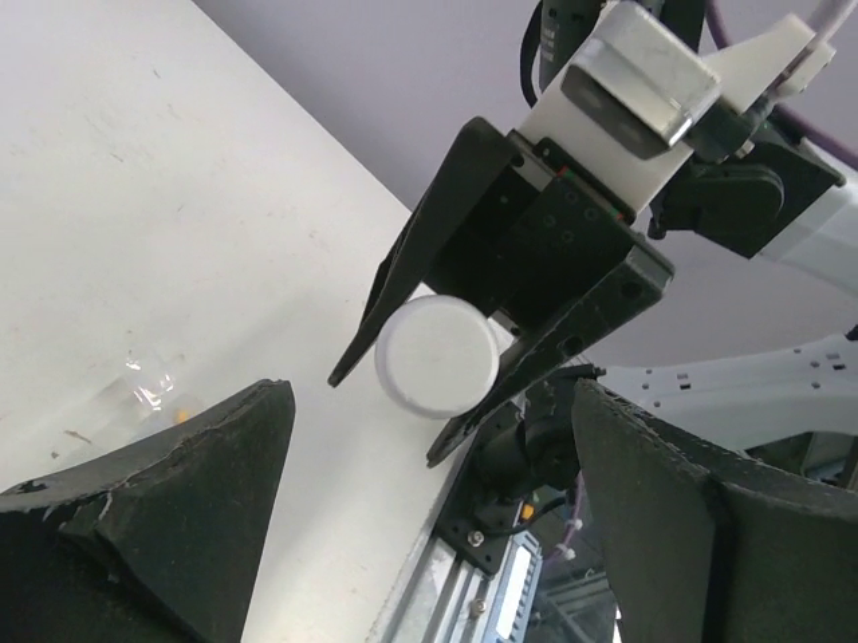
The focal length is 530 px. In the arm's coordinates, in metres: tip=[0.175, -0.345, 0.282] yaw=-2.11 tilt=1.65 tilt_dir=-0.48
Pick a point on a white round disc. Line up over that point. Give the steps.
White round disc: at (436, 348)
Spot straight below the gripper: (164, 616)
Gap right in the picture ≈ 0.016 m
Gap up in the picture ≈ 0.039 m
Picture right, in the arm's axes = (cos(yaw), sin(yaw)) = (cos(-2.11), sin(-2.11)) = (-0.513, -0.858)
Picture up, in the arm's axes = (-sin(yaw), cos(yaw)) = (0.858, -0.513)
Move = gap right × picture right + gap up × picture up = 0.016 × (-0.513, -0.858) + 0.039 × (0.858, -0.513) = (0.025, -0.034) m
New position = tip + move = (0.175, -0.345) + (0.025, -0.034) = (0.200, -0.379) m
Length of the move = √(0.025² + (-0.034)²) = 0.042 m
Lined up before moving (within 0.02 m)? 0.042 ≥ 0.02, so no
